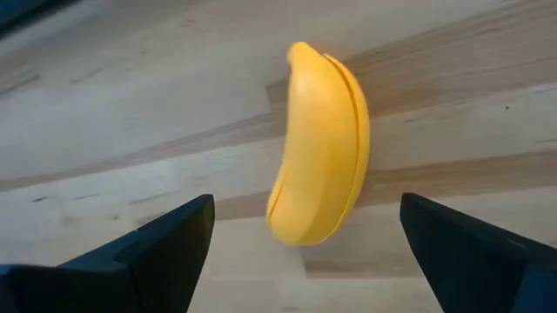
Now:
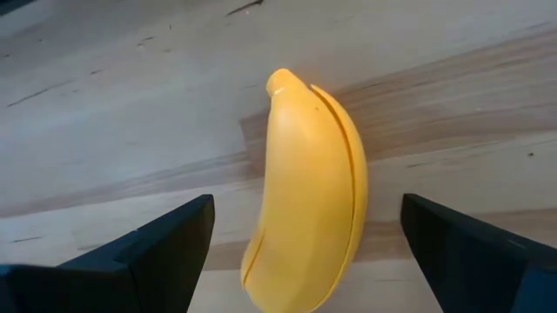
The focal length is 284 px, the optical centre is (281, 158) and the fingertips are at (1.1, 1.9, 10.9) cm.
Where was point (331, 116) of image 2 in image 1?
[341, 80]
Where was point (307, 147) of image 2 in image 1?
[319, 108]
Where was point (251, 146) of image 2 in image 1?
[276, 108]
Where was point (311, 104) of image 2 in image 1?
[323, 71]
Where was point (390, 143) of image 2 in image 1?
[391, 101]
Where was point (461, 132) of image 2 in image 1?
[449, 91]
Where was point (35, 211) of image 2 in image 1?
[92, 173]
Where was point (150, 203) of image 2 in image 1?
[189, 161]
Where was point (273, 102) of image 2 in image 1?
[292, 70]
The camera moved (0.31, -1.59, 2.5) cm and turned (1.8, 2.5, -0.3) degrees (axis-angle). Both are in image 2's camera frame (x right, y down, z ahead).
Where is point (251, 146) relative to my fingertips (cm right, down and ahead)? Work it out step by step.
Same point in image 1: (276, 108)
Lens distortion: small
Without the rotation = (276, 108) rotated by (-1.8, -2.5, 0.3) degrees = (264, 117)
Parallax in y = 117 − 146 = -29 px
Pixels from centre = 117 − 158 = -41 px
Depth = (focal length × move down − pixels from centre × move ahead) ÷ parallax = (284 × (-1.59) − (-41) × 2.5) ÷ (-29) = (-451.56 − (-102.5)) ÷ (-29) = -349.06 ÷ (-29) = 12.0 cm
Right of the camera = (x − centre x) × depth ÷ focal length = (251 − 281) × 12.0 ÷ 284 = -1.3 cm
Down from the camera = (y − centre y) × depth ÷ focal length = (146 − 158) × 12.0 ÷ 284 = -0.5 cm
Offset = (right, down, depth) − fingertips = (-1.3, -0.5, 12.0) − (1.1, 1.9, 10.9) = (-2.4, -2.4, 1.1) cm
Between the fingers? no
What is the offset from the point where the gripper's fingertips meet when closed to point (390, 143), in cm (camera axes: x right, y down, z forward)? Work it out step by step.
Same point in image 1: (391, 101)
Lens distortion: small
Without the rotation = (391, 101) rotated by (-1.8, -2.5, 0.3) degrees = (377, 112)
Parallax in y = 112 − 143 = -31 px
Pixels from centre = 112 − 158 = -46 px
Depth = (focal length × move down − pixels from centre × move ahead) ÷ parallax = (284 × (-1.59) − (-46) × 2.5) ÷ (-31) = (-451.56 − (-115)) ÷ (-31) = -336.56 ÷ (-31) = 10.9 cm
Right of the camera = (x − centre x) × depth ÷ focal length = (390 − 281) × 10.9 ÷ 284 = 4.2 cm
Down from the camera = (y − centre y) × depth ÷ focal length = (143 − 158) × 10.9 ÷ 284 = -0.6 cm
Offset = (right, down, depth) − fingertips = (4.2, -0.6, 10.9) − (1.1, 1.9, 10.9) = (3.1, -2.5, 0.0) cm
Between the fingers? no
